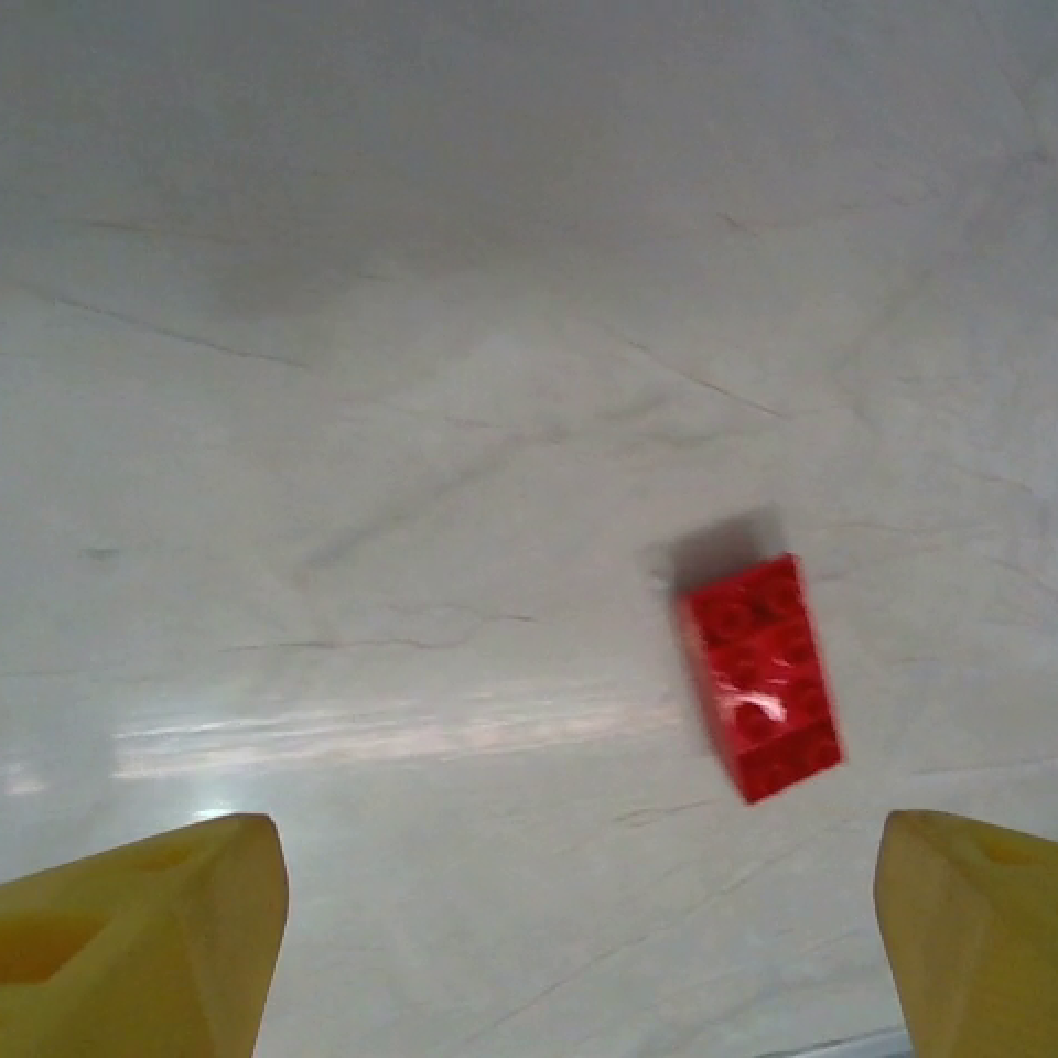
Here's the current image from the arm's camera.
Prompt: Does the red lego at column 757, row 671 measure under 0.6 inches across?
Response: No

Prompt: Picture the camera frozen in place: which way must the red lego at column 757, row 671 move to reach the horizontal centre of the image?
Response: Left

